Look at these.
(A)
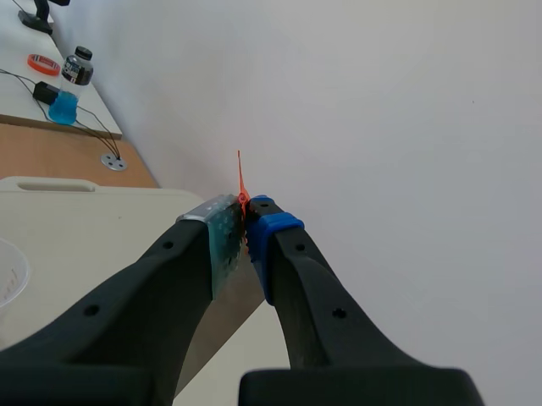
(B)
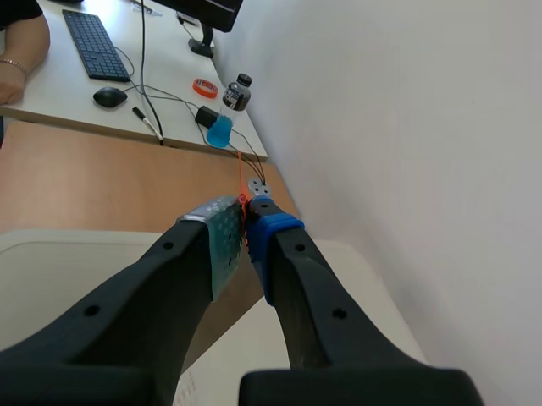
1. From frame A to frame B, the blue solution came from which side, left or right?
left
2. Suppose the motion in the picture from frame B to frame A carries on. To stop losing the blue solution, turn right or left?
left
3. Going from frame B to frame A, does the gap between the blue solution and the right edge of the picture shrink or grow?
grow
